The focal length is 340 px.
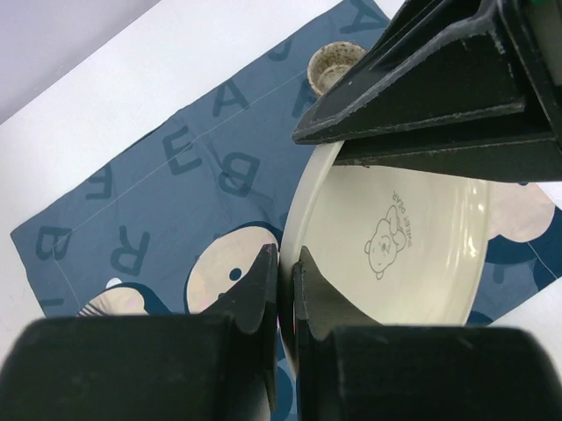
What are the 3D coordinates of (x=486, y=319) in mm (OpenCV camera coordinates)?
(208, 113, 352)

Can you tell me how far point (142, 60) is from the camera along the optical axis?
0.482 metres

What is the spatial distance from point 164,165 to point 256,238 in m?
0.159

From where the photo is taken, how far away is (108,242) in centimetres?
44.1

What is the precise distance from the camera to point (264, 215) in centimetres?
41.0

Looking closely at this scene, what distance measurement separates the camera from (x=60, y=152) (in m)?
0.481

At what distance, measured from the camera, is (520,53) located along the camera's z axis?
0.065 metres

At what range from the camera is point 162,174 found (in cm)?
44.4

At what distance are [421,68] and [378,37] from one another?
40.0 cm

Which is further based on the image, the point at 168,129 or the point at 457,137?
the point at 168,129

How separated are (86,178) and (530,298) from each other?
1.818 ft

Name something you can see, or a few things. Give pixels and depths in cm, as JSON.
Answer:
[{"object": "cream plate", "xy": [413, 254], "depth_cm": 22.3}]

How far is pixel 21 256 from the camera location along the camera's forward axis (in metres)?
0.462

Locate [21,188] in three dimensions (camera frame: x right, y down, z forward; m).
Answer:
(-0.376, -0.033, 0.483)

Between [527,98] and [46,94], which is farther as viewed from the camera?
[46,94]

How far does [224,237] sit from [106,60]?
322 mm

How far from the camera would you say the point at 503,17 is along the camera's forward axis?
2.43 inches

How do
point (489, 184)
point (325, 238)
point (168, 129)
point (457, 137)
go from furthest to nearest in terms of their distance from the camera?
point (168, 129)
point (489, 184)
point (325, 238)
point (457, 137)
